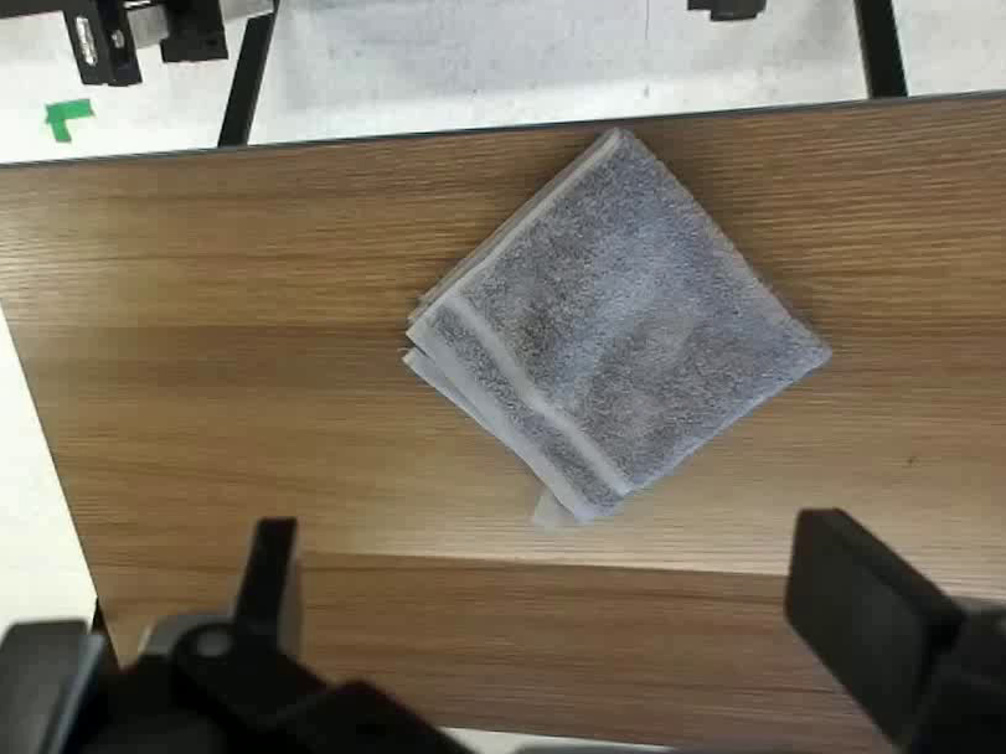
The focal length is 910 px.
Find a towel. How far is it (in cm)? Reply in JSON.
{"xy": [645, 324], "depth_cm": 49.1}
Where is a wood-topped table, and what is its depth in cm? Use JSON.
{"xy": [197, 408], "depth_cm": 62.1}
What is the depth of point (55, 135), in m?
1.280
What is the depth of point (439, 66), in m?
1.128
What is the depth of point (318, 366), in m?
0.582
